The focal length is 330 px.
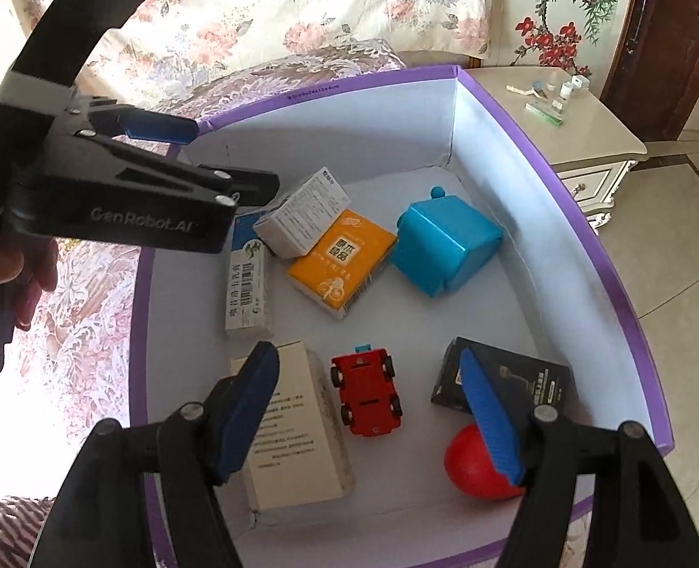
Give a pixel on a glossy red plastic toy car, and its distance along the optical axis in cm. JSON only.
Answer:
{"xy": [367, 392], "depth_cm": 18.1}

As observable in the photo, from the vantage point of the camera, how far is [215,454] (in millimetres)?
65

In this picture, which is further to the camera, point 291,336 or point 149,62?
point 149,62

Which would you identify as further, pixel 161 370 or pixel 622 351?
pixel 161 370

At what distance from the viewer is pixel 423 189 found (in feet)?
0.914

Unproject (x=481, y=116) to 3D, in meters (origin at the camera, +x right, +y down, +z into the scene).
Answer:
(0.093, -0.119, 0.195)

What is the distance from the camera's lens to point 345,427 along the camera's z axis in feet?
0.666

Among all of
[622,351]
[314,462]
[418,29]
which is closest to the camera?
[622,351]

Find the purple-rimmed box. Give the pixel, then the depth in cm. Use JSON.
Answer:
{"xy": [561, 193], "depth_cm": 13.9}

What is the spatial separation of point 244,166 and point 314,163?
0.064 m

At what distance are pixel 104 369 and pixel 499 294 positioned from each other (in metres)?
0.393

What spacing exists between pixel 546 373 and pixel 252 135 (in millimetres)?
279

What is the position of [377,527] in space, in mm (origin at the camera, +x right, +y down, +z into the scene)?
(14, 148, 156)

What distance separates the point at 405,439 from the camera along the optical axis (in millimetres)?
194

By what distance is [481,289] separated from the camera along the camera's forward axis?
0.229 m

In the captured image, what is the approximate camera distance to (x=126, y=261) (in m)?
0.345

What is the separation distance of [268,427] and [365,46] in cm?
55.7

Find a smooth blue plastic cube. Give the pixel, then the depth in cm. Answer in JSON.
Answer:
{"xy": [445, 248], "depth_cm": 20.4}

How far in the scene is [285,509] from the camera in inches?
7.18

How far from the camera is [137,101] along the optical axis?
2.093 feet
